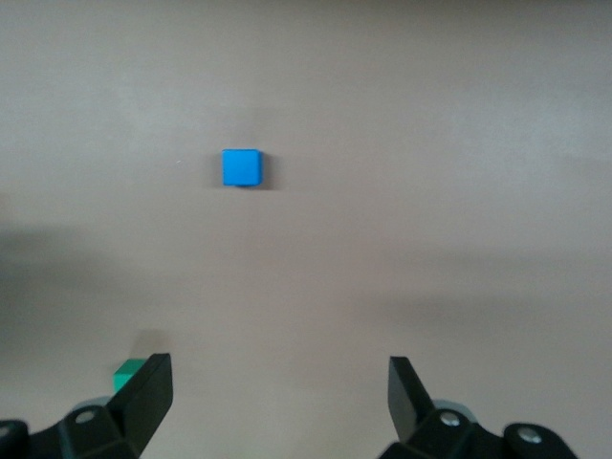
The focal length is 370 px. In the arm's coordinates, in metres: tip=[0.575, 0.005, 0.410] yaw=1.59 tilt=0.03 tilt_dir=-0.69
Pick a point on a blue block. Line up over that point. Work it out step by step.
Blue block: pixel (243, 164)
Going straight down, the gripper lands at: (304, 231)
Error right in the picture ≈ -0.081 m
Error up in the picture ≈ 0.101 m
Picture right, in the arm's axes = (cos(yaw), sin(yaw)) = (cos(1.59), sin(1.59)) = (-0.019, 1.000)
Picture up, in the arm's axes = (-sin(yaw), cos(yaw)) = (-1.000, -0.019)
Move = error right × picture right + error up × picture up = -0.081 × (-0.019, 1.000) + 0.101 × (-1.000, -0.019) = (-0.099, -0.083) m
Goal = tip + move = (0.575, 0.005) + (-0.099, -0.083) = (0.476, -0.078) m
Distance to move = √((-0.099)² + (-0.083)²) = 0.129 m
Lined up to begin with (within 0.02 m)? 0.129 ≥ 0.02, so no
